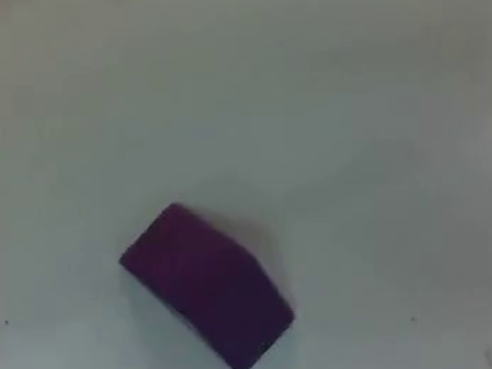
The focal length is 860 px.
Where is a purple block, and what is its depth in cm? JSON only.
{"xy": [209, 290], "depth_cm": 28.7}
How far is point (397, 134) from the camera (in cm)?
31.8
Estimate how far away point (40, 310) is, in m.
0.295
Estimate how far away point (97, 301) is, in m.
0.298
